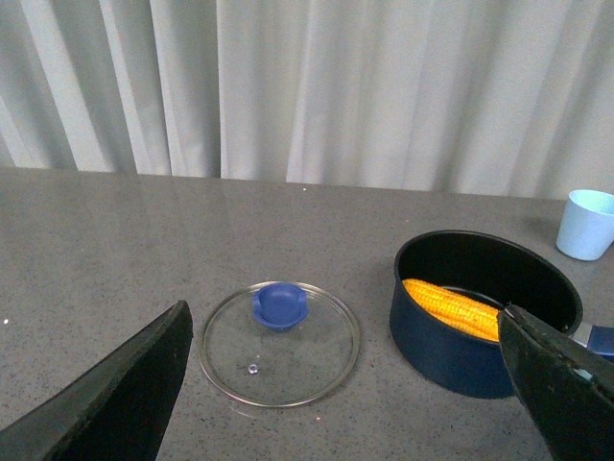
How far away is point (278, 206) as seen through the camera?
67.2 cm

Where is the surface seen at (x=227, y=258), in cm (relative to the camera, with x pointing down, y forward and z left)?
(3.1, 53.4, 10.9)

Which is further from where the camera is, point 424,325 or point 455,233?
point 455,233

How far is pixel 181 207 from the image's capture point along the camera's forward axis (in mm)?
661

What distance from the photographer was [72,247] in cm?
55.6

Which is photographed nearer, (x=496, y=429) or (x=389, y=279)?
(x=496, y=429)

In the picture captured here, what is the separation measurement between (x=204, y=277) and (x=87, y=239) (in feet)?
0.71

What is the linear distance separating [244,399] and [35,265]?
37.3 cm

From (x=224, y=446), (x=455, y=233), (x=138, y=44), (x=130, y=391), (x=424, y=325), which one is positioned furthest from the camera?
(x=138, y=44)

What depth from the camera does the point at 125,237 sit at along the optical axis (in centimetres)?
58.0

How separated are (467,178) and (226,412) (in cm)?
59.2

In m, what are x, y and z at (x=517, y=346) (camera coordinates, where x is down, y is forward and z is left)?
(0.026, 0.092, -0.051)

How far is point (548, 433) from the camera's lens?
0.08 metres

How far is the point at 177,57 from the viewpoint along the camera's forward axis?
2.010ft

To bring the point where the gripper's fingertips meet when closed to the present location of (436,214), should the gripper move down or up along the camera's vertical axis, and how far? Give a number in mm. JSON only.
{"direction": "up", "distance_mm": 59}

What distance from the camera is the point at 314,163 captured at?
2.379 ft

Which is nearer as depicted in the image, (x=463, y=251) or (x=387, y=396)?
(x=387, y=396)

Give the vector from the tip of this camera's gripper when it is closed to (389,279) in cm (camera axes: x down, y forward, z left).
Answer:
(3.5, 39.6, -9.9)

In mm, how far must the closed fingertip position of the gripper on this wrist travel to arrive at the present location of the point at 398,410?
285

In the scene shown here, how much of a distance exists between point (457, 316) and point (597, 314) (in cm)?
22.1

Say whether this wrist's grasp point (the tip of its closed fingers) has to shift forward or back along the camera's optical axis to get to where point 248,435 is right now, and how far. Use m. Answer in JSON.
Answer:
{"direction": "forward", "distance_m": 0.216}

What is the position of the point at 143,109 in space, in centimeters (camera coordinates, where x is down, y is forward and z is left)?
(-22.5, 67.7, 28.9)

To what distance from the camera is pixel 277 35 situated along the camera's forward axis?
0.62 meters

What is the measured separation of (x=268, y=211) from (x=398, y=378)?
370 mm

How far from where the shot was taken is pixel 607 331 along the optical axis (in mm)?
329

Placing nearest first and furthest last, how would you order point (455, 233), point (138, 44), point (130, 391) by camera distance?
point (130, 391) < point (455, 233) < point (138, 44)

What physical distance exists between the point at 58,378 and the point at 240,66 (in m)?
0.50
